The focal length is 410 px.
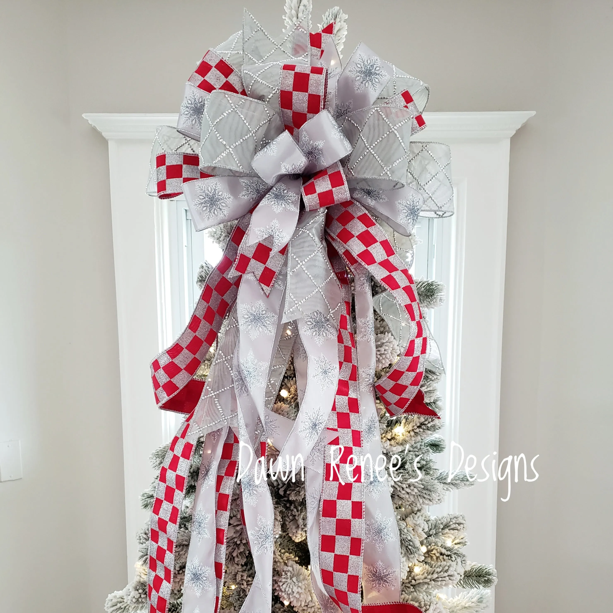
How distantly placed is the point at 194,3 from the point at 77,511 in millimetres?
1499

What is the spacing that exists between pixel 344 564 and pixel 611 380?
96cm

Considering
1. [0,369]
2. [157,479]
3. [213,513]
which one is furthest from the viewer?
[0,369]

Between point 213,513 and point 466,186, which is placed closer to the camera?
point 213,513

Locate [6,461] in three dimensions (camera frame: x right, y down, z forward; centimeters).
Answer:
(-78, 40, 108)

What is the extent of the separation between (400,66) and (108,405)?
130 cm

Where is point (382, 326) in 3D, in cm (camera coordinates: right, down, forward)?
(12, 3, 63)

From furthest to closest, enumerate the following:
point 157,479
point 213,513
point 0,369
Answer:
point 0,369 > point 157,479 > point 213,513

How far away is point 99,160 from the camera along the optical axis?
1.19 metres

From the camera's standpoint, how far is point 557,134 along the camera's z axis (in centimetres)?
116

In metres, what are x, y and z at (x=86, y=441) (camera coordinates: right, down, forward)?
(-0.66, 0.41, 1.25)

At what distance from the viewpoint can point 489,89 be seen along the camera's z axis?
117 centimetres

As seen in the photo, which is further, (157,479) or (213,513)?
(157,479)

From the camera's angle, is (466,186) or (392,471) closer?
(392,471)

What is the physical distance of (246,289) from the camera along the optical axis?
0.51m

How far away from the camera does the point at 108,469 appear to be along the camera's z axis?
4.15ft

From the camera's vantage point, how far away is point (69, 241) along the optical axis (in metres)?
1.19

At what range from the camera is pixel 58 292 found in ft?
3.87

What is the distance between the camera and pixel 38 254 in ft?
3.71

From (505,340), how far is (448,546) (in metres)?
0.74

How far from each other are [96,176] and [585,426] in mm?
1543

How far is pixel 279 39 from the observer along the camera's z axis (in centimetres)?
54

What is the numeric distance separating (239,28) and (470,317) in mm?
1058
